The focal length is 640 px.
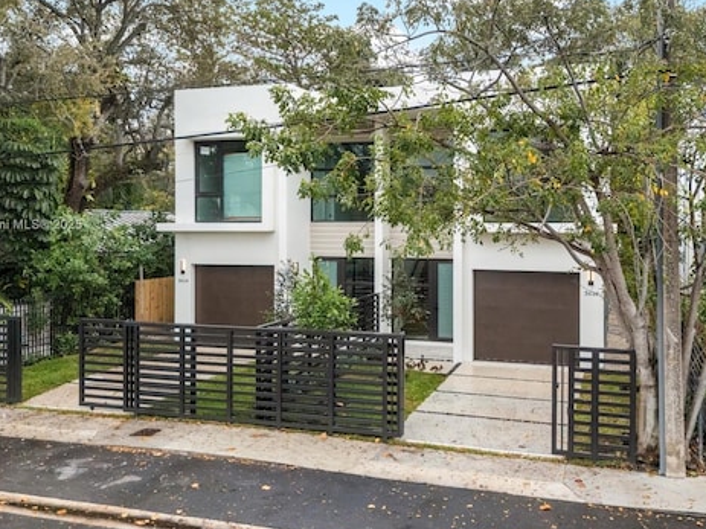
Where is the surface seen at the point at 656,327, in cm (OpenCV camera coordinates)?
(355, 73, 747)

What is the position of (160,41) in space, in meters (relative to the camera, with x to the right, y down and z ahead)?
(-6.02, -7.00, 20.07)

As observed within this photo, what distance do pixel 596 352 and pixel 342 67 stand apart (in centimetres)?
451

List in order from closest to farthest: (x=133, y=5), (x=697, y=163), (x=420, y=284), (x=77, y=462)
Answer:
1. (x=697, y=163)
2. (x=77, y=462)
3. (x=420, y=284)
4. (x=133, y=5)

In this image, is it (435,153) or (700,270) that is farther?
(435,153)

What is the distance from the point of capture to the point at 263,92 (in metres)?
14.0

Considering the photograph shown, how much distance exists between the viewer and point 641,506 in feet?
20.9

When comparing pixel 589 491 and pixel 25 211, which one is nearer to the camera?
pixel 589 491

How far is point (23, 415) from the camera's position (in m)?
10.00

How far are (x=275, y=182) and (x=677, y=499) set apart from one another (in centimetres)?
1011

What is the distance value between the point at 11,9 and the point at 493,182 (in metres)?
12.1

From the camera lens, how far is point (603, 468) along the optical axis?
24.2ft

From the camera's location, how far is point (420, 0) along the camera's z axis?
736 cm

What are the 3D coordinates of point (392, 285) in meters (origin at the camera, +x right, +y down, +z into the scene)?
(0.85, 0.44, 13.76)

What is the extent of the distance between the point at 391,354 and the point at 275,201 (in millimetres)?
6809

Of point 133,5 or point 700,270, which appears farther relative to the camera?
point 133,5

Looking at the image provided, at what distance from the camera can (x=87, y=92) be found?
1623 cm

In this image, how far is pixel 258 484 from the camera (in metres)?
7.15

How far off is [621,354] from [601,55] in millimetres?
3478

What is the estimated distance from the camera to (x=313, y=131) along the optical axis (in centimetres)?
779

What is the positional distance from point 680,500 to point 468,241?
25.3ft

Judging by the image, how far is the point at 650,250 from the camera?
7.24 m

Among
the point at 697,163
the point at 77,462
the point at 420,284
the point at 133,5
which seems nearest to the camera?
the point at 697,163
